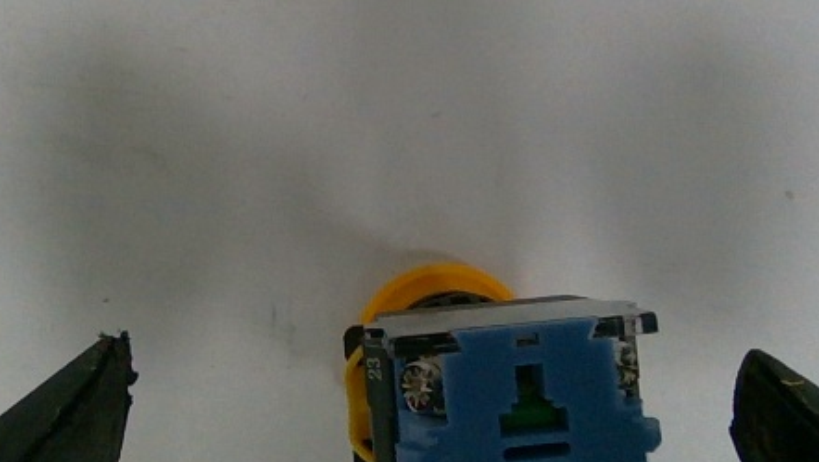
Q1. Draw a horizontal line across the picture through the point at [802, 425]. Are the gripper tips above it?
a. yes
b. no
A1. a. yes

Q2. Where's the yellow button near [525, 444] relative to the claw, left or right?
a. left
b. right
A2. b. right

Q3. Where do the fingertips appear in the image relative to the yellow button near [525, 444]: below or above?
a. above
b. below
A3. a. above

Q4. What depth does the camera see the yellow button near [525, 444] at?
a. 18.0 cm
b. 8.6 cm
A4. b. 8.6 cm

